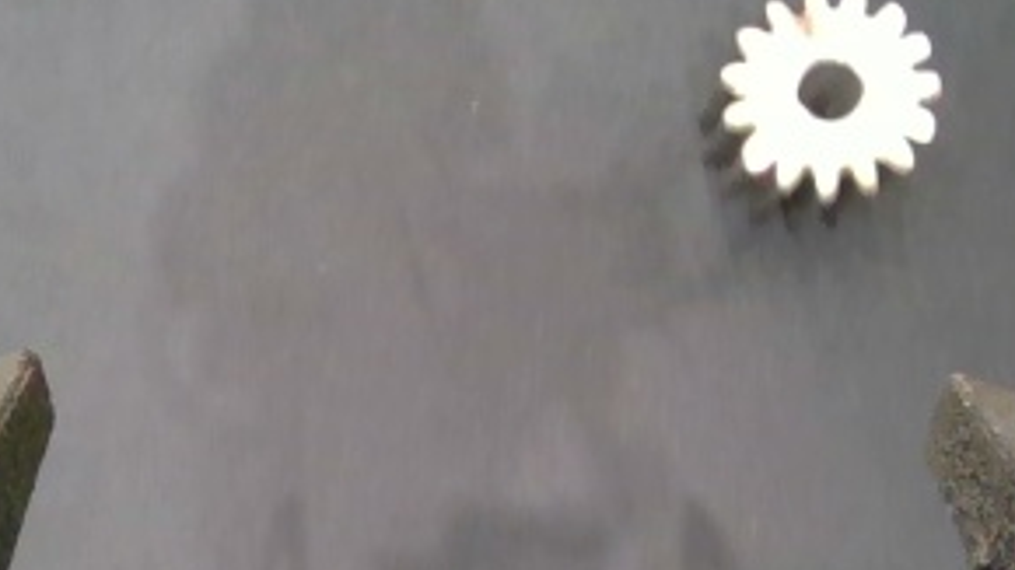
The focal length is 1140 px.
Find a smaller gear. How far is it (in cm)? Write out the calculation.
Location: (827, 120)
Edges: (729, 94), (936, 94)
Apparent size = 936 - 729 = 207 px
True size ≈ 4.8 cm
Depth = focal length · true size / apparent size = 1140 · 4.8 / 207 = 26.4 cm
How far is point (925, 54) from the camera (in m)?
0.269
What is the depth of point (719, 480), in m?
0.297
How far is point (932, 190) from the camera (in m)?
0.296
